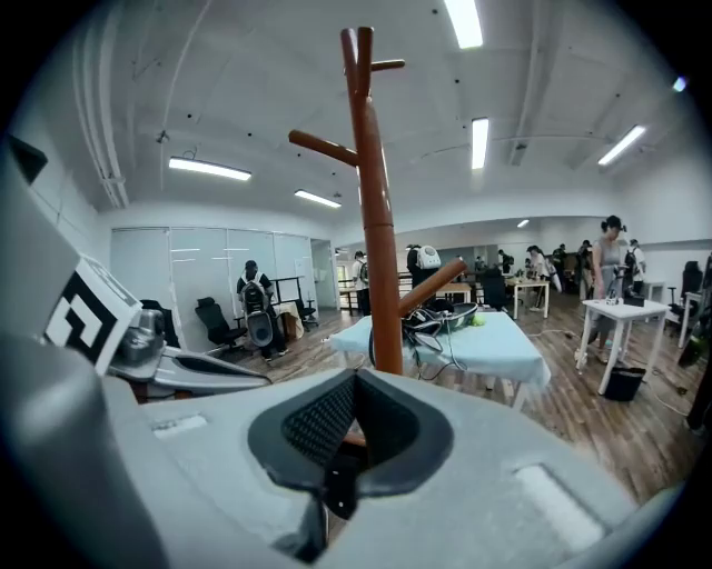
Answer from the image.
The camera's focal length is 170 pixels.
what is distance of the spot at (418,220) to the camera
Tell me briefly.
Estimated at 3.85 m.

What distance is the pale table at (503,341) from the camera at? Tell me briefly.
About 0.72 m.

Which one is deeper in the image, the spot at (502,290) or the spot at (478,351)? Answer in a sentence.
That would be the spot at (502,290).

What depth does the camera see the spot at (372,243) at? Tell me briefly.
0.17 m or so.

